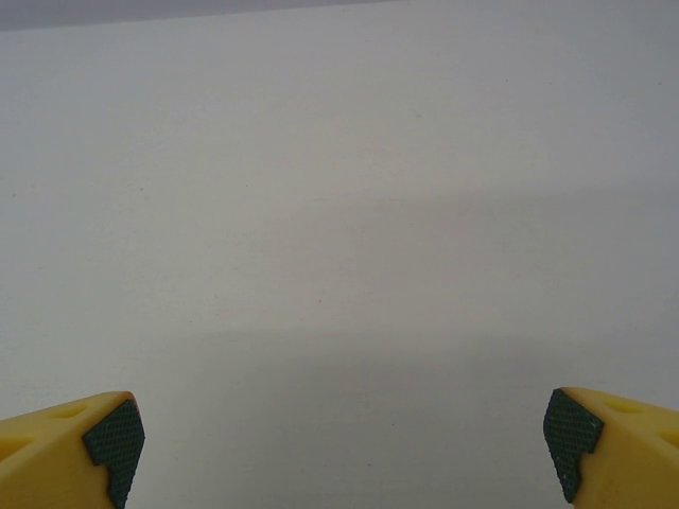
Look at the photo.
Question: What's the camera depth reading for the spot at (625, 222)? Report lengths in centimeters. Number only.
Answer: 18.7

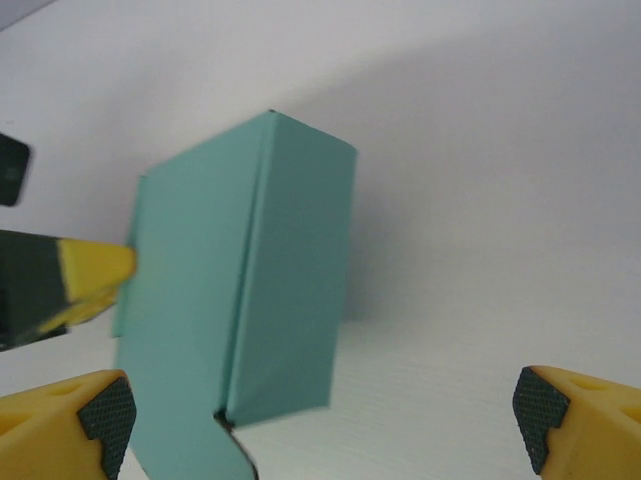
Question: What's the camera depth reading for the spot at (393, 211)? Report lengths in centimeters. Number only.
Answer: 19.2

